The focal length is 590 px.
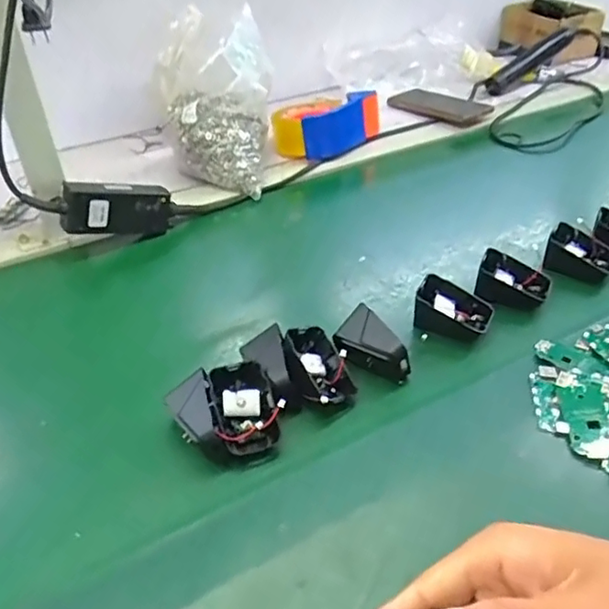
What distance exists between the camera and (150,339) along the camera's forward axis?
706mm

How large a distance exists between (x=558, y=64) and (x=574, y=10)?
6.85 inches

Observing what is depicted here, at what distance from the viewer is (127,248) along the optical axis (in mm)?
690

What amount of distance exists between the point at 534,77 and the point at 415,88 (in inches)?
9.03

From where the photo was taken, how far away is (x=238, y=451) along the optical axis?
1.433 ft

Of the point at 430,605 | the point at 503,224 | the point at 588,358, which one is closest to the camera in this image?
the point at 430,605

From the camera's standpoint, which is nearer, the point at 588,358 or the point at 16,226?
the point at 588,358

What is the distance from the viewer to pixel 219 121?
2.443 feet

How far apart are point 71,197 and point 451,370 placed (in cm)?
42.1

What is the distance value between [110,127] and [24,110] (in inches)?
16.34

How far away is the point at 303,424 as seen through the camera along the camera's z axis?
1.532 ft

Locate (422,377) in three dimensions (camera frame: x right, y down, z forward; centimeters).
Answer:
(10.1, 6.2, 50.5)

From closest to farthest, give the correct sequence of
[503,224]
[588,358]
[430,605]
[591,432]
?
1. [430,605]
2. [591,432]
3. [588,358]
4. [503,224]

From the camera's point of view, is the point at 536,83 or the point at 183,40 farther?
the point at 536,83

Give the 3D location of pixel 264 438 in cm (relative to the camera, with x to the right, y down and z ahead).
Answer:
(-3.1, 10.3, 45.5)

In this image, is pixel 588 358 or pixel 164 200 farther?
pixel 164 200

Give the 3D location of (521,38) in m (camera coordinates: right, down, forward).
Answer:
(0.442, -0.543, 1.206)

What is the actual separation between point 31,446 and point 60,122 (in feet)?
1.820

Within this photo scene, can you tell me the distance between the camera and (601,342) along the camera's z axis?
50.7 cm

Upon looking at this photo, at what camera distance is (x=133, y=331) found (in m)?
0.699

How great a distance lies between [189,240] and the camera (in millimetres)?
712

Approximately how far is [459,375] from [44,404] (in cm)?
46.5

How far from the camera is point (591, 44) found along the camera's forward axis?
115.4cm
